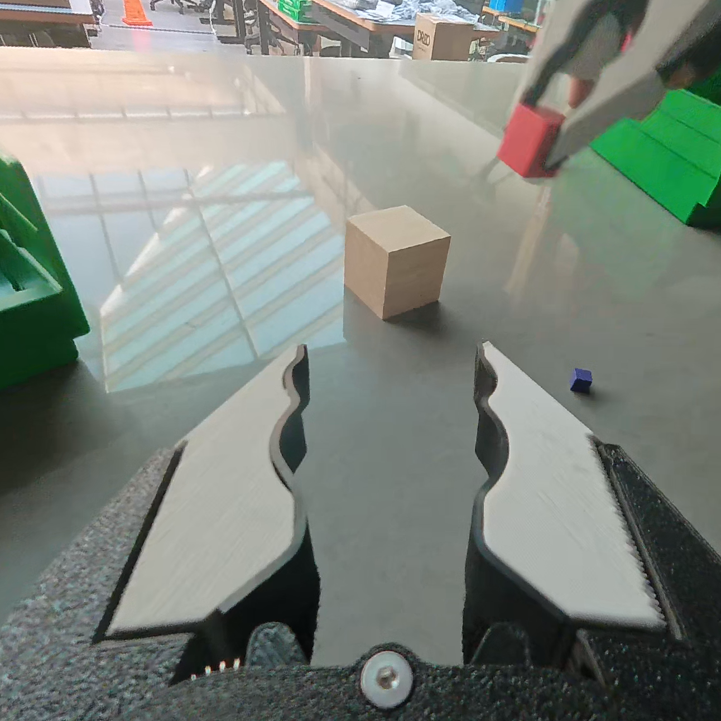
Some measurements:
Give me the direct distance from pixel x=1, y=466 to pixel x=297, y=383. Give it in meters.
0.173m
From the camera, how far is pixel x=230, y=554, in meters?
0.071m
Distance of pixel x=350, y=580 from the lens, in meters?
0.178m
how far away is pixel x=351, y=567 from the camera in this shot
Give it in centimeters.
18.2cm
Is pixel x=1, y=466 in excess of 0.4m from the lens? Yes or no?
no
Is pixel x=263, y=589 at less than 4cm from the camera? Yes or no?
no
